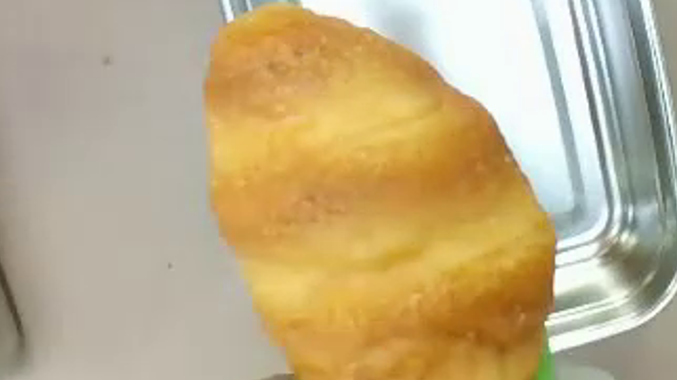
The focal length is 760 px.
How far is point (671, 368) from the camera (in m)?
0.302
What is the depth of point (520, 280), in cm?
10.5
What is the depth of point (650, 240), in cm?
25.9
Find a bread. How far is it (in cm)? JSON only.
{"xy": [390, 231], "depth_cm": 10.1}
